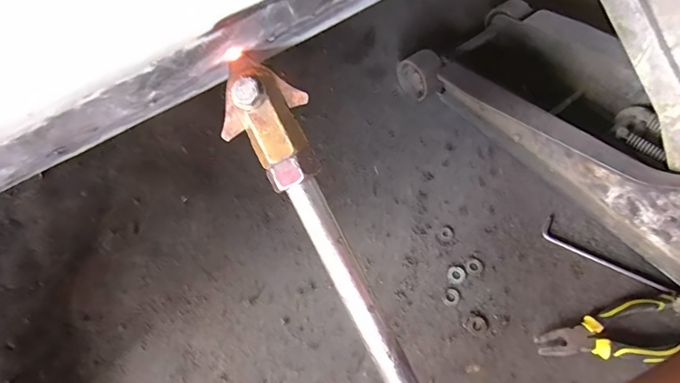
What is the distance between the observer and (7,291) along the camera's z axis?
57.6cm

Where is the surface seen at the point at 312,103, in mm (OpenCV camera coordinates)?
(-53, -171, 780)

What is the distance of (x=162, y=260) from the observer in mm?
594

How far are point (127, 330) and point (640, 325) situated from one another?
682 mm

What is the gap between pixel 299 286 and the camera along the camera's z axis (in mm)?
576

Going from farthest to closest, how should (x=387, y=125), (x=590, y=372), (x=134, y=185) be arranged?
(x=387, y=125) → (x=134, y=185) → (x=590, y=372)

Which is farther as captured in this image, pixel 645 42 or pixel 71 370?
pixel 71 370

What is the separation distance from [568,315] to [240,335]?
43.8 centimetres

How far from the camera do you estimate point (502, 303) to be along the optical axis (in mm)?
560

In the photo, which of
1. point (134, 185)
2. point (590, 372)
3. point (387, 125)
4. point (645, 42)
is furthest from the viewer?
point (387, 125)

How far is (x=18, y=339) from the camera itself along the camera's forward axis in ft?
1.780

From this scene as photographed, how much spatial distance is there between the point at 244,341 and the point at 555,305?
0.421m

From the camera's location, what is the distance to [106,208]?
64.1cm

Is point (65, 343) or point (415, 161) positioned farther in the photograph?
point (415, 161)

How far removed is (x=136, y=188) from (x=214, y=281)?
0.707ft

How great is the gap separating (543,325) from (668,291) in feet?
0.569

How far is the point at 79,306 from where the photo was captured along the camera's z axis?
0.562 meters

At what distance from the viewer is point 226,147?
688mm

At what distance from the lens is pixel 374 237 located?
2.021ft

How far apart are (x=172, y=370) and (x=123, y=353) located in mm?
73

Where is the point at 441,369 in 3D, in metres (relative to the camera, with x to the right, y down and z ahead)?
(0.127, 0.224, 0.520)

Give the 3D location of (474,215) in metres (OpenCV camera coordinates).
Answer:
(0.207, 0.036, 0.633)

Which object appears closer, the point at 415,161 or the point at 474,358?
the point at 474,358
